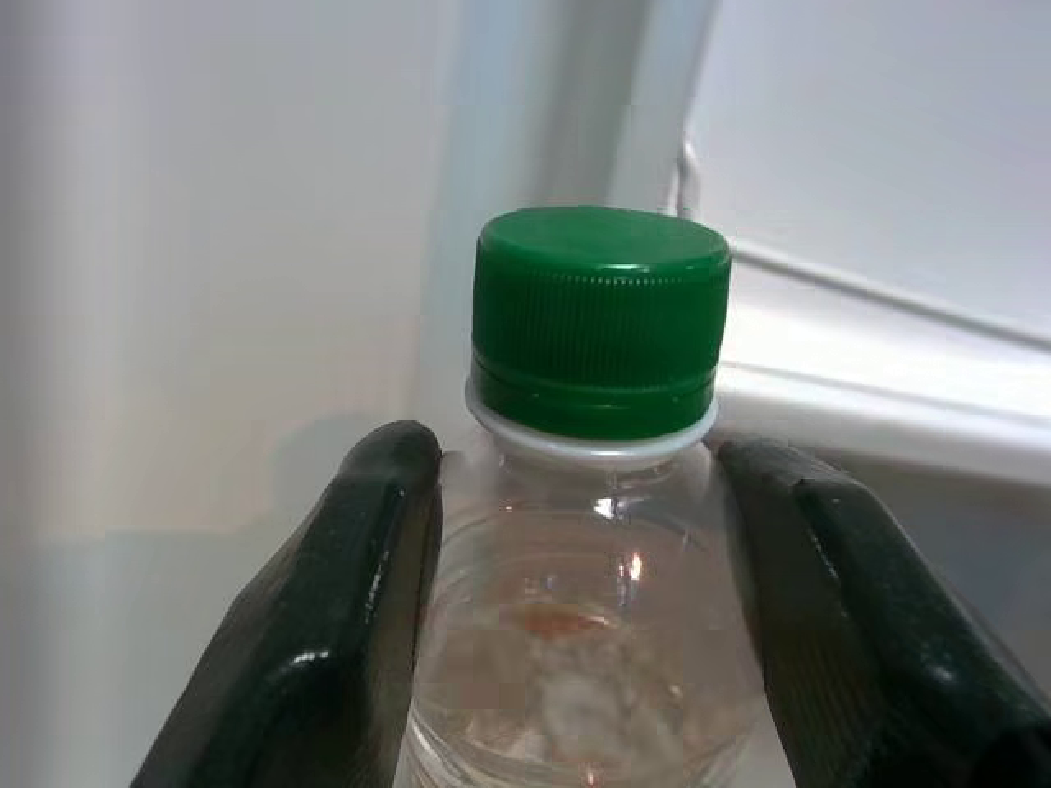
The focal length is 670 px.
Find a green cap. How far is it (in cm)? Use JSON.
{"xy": [601, 317], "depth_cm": 6.8}
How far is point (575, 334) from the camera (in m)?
0.07
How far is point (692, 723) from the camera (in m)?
0.10
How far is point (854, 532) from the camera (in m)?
0.07
